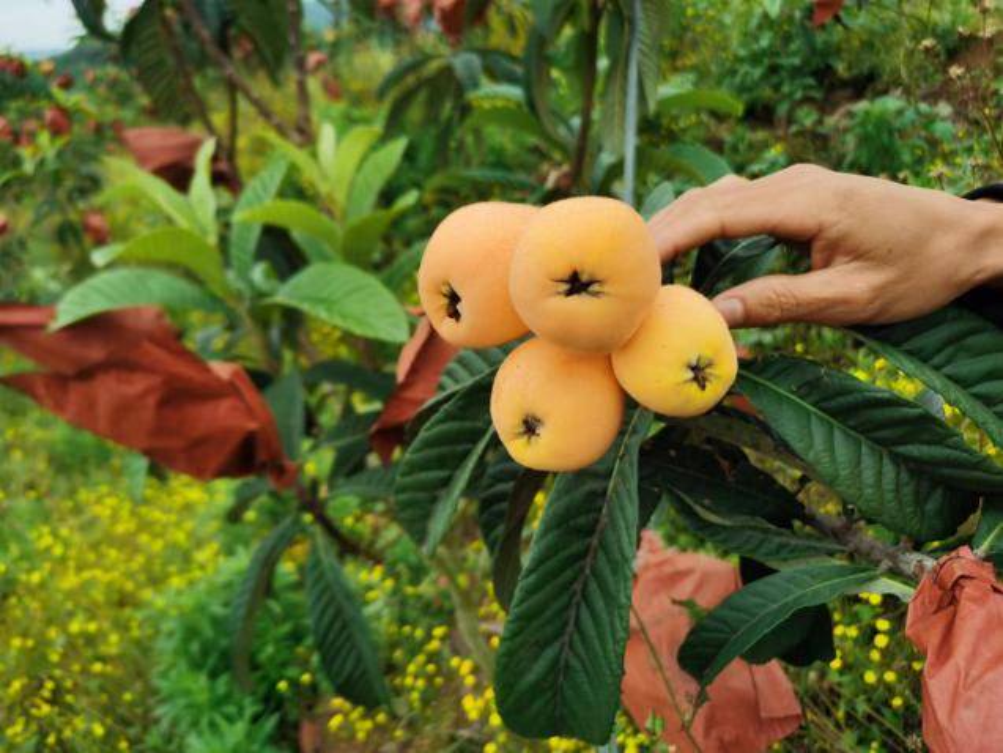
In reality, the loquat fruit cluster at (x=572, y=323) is 11 cm wide.
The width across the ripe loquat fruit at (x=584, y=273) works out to 5 cm.
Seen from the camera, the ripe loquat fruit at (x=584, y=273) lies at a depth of 38 cm.
